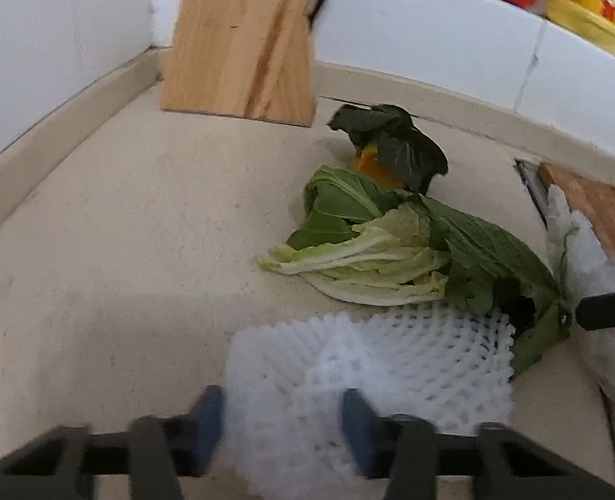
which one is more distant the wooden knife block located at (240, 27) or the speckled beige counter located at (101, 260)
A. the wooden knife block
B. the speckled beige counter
A. the wooden knife block
